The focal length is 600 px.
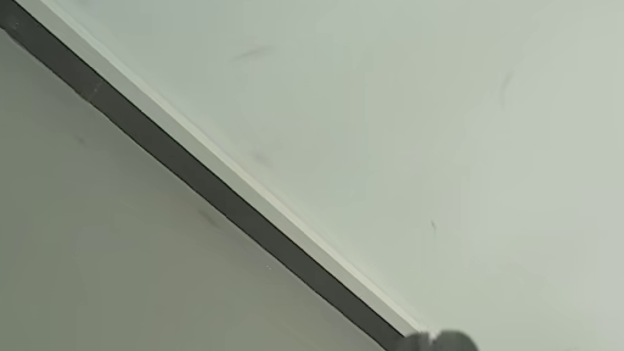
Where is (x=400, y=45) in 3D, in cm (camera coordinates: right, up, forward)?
(9.4, 13.3, 64.9)

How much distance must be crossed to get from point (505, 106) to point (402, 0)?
151 millimetres

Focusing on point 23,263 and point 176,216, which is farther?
point 176,216

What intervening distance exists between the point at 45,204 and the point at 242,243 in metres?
0.233

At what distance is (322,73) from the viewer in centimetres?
68.8

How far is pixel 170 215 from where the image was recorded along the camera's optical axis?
0.751 meters

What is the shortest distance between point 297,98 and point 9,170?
0.299 metres

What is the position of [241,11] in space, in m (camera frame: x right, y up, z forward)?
(-0.068, 0.166, 0.686)

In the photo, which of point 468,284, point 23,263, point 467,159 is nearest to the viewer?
point 23,263

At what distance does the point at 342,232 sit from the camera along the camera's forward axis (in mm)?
773

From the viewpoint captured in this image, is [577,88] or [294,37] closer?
[577,88]

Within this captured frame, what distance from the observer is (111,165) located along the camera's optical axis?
744mm

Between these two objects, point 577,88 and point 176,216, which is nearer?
point 577,88

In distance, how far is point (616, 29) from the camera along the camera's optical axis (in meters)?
0.578

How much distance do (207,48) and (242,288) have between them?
0.275 meters

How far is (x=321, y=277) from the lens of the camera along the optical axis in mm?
806

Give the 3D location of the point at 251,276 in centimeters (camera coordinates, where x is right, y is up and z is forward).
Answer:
(-7.6, -12.6, 76.7)

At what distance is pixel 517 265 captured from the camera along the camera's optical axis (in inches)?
28.28

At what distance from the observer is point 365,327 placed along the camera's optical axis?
826 millimetres

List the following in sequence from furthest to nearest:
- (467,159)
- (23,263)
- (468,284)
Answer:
(468,284)
(467,159)
(23,263)

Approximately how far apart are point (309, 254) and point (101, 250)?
25.0 cm

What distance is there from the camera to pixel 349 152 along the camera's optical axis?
72.1cm
